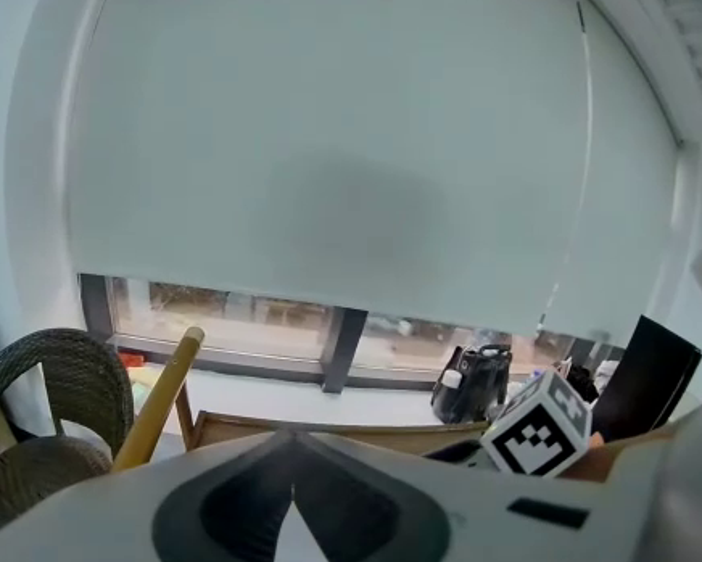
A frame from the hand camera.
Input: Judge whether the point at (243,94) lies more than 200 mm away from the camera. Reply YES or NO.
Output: YES
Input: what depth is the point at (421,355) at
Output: Around 1189 mm
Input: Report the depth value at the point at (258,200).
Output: Around 556 mm
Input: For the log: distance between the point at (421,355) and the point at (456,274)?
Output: Around 569 mm
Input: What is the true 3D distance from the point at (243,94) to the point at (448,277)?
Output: Around 744 mm
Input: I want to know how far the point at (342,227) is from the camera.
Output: Around 633 mm
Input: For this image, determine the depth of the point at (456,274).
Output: Around 768 mm
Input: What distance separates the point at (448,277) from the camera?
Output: Around 763 mm
